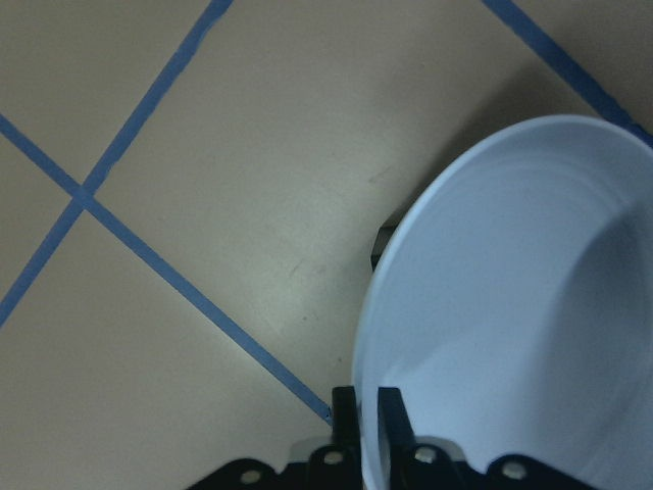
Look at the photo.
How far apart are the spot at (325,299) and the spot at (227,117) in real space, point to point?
~4.6 in
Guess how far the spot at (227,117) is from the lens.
~10.4 in
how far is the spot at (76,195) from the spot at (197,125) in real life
~3.5 in
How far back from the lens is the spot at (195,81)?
~10.3 in
